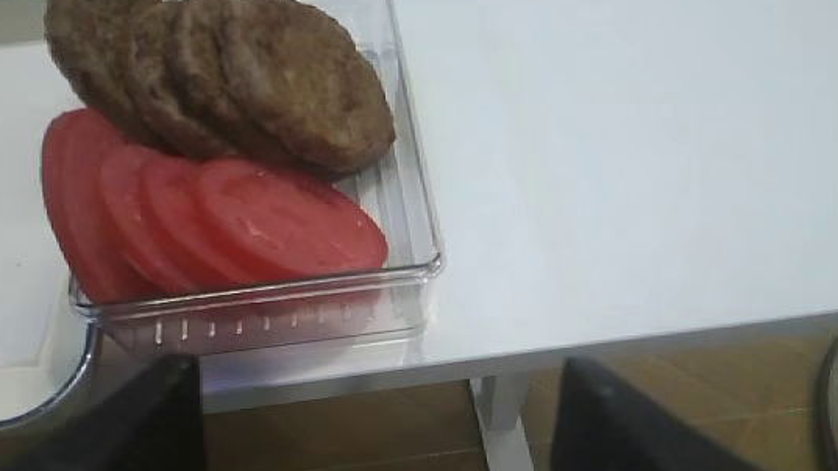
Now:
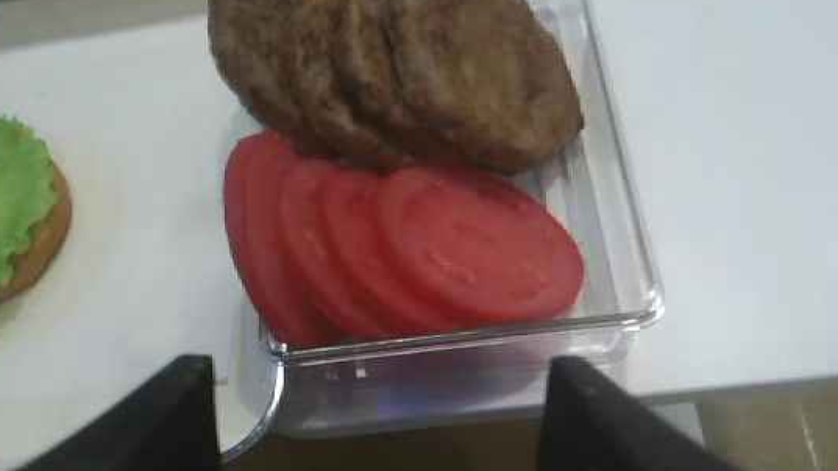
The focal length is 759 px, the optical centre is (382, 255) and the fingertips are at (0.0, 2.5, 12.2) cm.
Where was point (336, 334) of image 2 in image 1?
[147, 290]
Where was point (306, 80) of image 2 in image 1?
[138, 71]
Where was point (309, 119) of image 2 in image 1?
[140, 108]
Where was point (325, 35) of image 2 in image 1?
[160, 38]
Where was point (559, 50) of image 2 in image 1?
[376, 78]
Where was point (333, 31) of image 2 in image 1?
[167, 36]
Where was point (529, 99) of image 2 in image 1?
[346, 110]
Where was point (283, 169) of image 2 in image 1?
[108, 146]
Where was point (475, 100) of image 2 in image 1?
[294, 98]
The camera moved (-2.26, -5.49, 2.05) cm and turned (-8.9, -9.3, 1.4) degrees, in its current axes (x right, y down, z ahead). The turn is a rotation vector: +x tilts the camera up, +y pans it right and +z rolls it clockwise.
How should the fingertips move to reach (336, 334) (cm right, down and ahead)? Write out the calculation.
Same point in image 1: (147, 290)
Lens distortion: small
Without the rotation = (147, 290) rotated by (8.9, 9.3, -1.4) degrees = (276, 176)
Shift in y = 176 − 334 = -158 px
Pixels from centre = 176 − 255 = -79 px
Depth = (focal length × move down − pixels from centre × move ahead) / shift = (759 × (-5.49) − (-79) × 2.05) / (-158) = (-4166.91 − (-161.95)) / (-158) = -4004.96 / (-158) = 25.3 cm
Right of the camera = (x − centre x) × depth / focal length = (336 − 382) × 25.3 / 759 = -1.5 cm
Down from the camera = (y − centre y) × depth / focal length = (334 − 255) × 25.3 / 759 = 2.6 cm
Offset = (right, down, depth) − fingertips = (-1.5, 2.6, 25.3) − (0.0, 2.5, 12.2) = (-1.5, 0.1, 13.1) cm
Would closing now pinch that exact spot? no
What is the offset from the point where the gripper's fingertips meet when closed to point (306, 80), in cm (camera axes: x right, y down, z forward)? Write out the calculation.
Same point in image 1: (138, 71)
Lens distortion: small
Without the rotation = (138, 71) rotated by (8.9, 9.3, -1.4) degrees = (254, -45)
Shift in y = -45 − 80 = -125 px
Pixels from centre = -45 − 255 = -300 px
Depth = (focal length × move down − pixels from centre × move ahead) / shift = (759 × (-5.49) − (-300) × 2.05) / (-125) = (-4166.91 − (-615)) / (-125) = -3551.91 / (-125) = 28.4 cm
Right of the camera = (x − centre x) × depth / focal length = (306 − 382) × 28.4 / 759 = -2.8 cm
Down from the camera = (y − centre y) × depth / focal length = (80 − 255) × 28.4 / 759 = -6.5 cm
Offset = (right, down, depth) − fingertips = (-2.8, -6.5, 28.4) − (0.0, 2.5, 12.2) = (-2.8, -9.0, 16.2) cm
Would closing now pinch that exact spot? no
